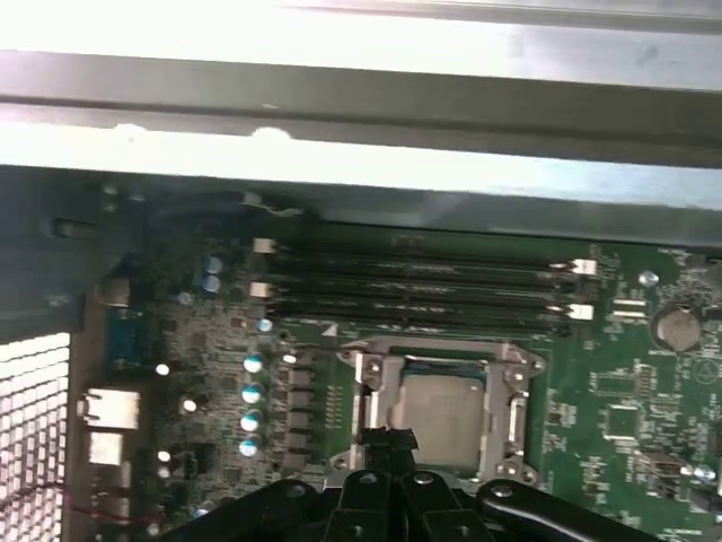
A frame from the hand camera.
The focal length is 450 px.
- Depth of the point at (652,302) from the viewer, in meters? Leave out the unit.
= 0.222
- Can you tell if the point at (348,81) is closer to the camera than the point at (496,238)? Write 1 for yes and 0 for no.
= 1
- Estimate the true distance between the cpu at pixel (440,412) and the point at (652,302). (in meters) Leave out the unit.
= 0.121
